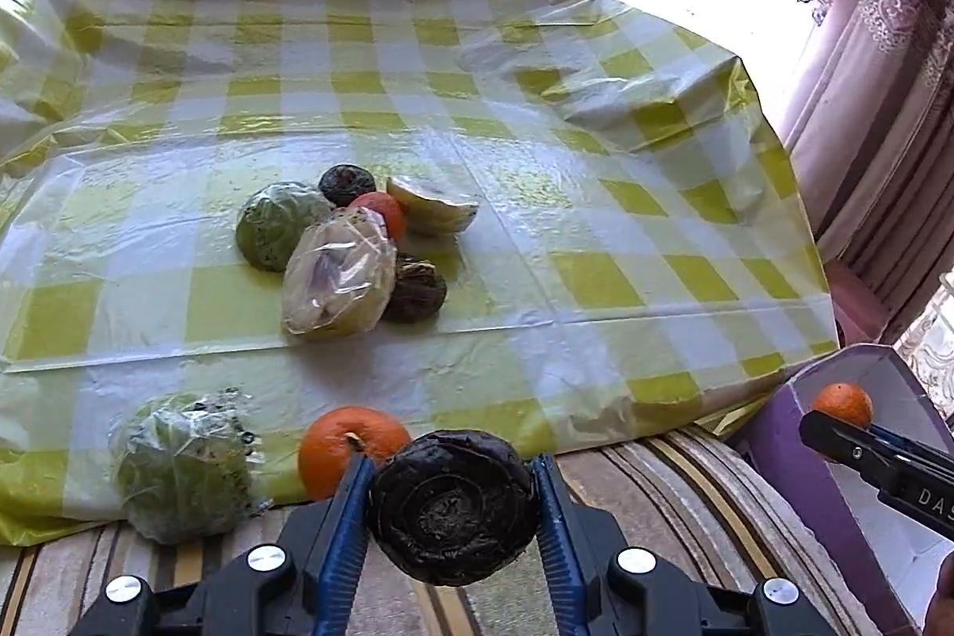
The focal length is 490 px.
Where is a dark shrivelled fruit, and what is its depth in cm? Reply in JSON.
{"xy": [453, 504], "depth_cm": 10.3}
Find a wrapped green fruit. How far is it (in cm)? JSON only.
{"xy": [184, 465], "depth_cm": 14.5}
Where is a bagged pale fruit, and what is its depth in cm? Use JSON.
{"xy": [338, 278], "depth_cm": 21.3}
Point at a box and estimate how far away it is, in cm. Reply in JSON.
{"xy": [778, 441], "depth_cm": 28.7}
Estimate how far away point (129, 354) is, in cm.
20.3
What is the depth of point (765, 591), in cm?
6.1
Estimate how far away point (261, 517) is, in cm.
17.2
